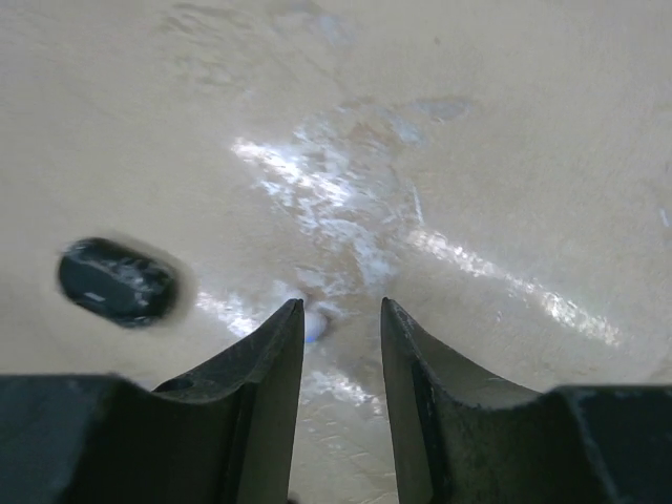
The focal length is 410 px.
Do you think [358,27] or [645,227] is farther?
[358,27]

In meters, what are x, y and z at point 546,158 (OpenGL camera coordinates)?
(0.099, 0.049, -0.202)

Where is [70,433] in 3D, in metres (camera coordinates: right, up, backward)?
(-0.021, -0.013, -0.031)

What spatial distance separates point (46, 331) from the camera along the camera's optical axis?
24.2cm

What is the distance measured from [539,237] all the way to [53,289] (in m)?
0.273

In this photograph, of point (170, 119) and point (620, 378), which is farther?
point (170, 119)

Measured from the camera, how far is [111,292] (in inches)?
8.23

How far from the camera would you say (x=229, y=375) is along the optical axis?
7.9 cm

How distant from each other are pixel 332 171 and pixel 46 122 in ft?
0.603

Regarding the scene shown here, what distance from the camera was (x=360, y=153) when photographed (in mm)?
217

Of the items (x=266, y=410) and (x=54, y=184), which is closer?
(x=266, y=410)

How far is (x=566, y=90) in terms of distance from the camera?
0.663 ft

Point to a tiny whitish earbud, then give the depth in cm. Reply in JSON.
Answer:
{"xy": [315, 329], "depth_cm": 21.5}

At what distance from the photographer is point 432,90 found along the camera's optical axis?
0.213 meters

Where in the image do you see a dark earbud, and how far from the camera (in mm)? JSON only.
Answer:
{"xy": [116, 281], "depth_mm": 209}

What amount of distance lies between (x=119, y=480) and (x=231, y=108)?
22.6 cm

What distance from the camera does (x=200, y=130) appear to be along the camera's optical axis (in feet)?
0.766

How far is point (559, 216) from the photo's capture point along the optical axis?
0.199 metres

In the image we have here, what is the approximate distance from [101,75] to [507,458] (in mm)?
293
